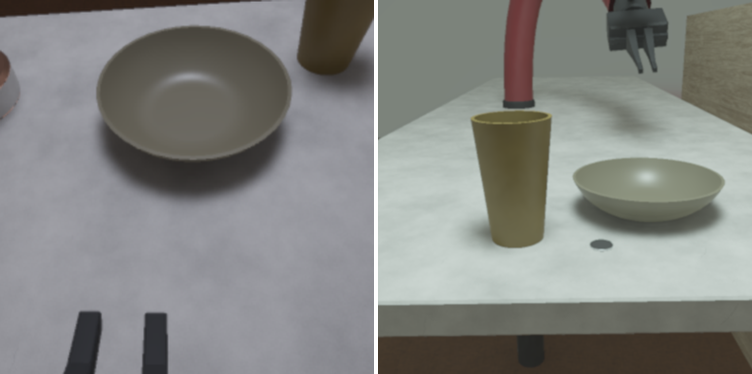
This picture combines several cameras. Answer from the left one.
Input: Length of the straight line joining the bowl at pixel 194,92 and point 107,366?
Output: 23.3 cm
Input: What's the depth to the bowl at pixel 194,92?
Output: 35.8 cm
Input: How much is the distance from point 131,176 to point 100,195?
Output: 2.9 cm
